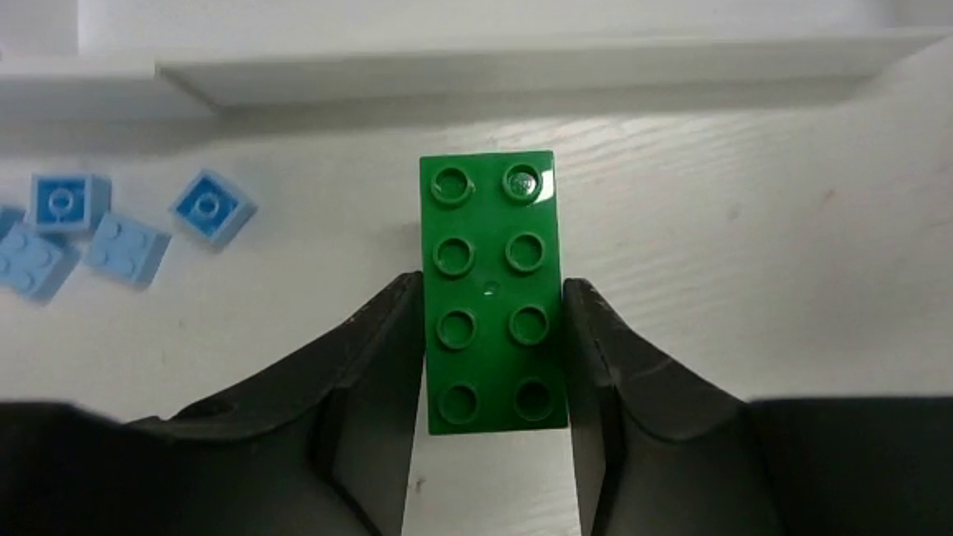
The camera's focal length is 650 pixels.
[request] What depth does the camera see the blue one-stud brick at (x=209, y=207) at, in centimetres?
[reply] About 18.7 centimetres from the camera.
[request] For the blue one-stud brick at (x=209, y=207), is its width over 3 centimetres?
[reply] no
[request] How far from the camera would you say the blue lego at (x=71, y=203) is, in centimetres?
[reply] The depth is 17.9 centimetres.
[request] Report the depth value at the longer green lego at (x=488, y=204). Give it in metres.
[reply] The camera is 0.144 metres from the longer green lego at (x=488, y=204).
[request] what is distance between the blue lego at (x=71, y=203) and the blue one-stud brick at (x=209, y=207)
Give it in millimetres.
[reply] Just about 36 millimetres.
